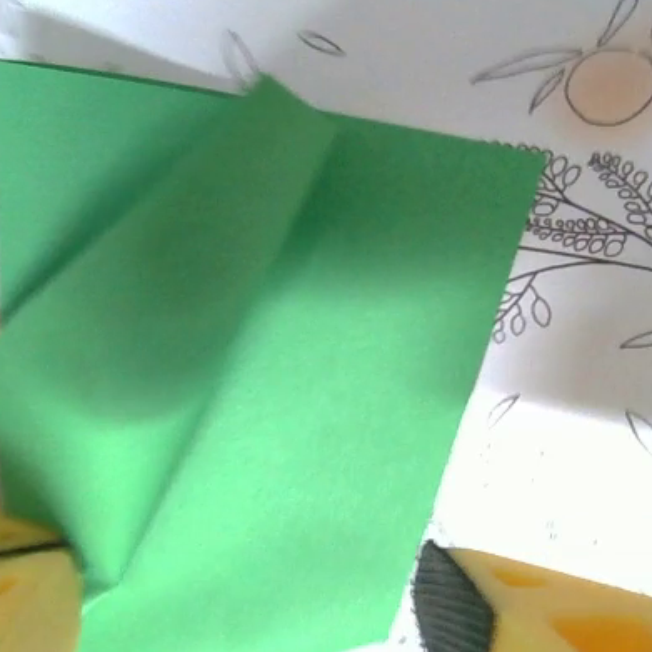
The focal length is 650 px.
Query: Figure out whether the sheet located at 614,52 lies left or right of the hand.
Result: right
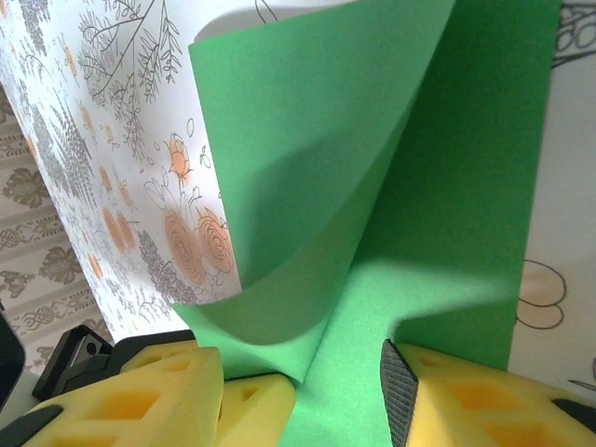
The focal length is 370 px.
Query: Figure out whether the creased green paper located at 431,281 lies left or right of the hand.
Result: right
